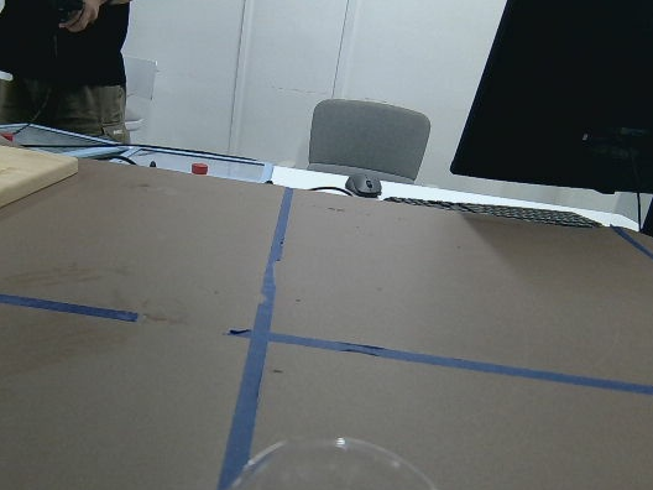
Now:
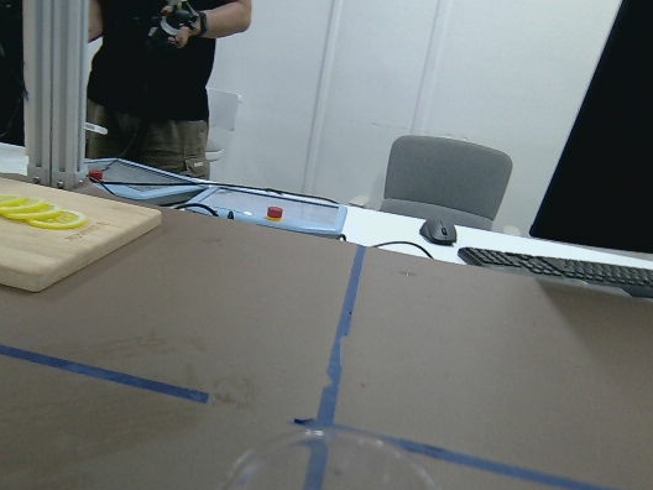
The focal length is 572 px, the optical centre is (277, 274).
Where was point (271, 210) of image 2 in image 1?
[196, 167]
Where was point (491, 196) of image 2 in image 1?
[412, 156]
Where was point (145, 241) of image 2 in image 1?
[61, 187]
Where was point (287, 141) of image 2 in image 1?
[209, 110]
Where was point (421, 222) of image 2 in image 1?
[346, 177]
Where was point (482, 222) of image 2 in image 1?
[404, 181]
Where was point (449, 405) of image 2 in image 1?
[384, 313]
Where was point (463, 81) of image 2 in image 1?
[379, 44]
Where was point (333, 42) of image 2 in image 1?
[249, 7]
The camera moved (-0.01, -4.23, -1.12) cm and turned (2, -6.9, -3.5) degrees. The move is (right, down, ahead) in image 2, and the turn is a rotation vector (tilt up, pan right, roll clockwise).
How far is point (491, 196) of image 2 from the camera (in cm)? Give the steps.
Same point in image 1: (412, 156)
Lens distortion: small
Without the rotation = (412, 156) rotated by (-2, 6.9, 3.5) degrees = (493, 184)
Disparity in y = 184 − 196 = -12 px
Pixels from centre = 184 − 274 = -90 px
Depth = (focal length × move down − pixels from centre × move ahead) / disparity = (572 × (-4.23) − (-90) × (-1.12)) / (-12) = (-2419.56 − 100.8) / (-12) = -2520.36 / (-12) = 210.0 cm
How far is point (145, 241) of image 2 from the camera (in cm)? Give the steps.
Same point in image 1: (61, 187)
Lens distortion: small
Without the rotation = (61, 187) rotated by (-2, 6.9, 3.5) degrees = (142, 200)
Disparity in y = 200 − 241 = -41 px
Pixels from centre = 200 − 274 = -74 px
Depth = (focal length × move down − pixels from centre × move ahead) / disparity = (572 × (-4.23) − (-74) × (-1.12)) / (-41) = (-2419.56 − 82.88) / (-41) = -2502.44 / (-41) = 61.0 cm
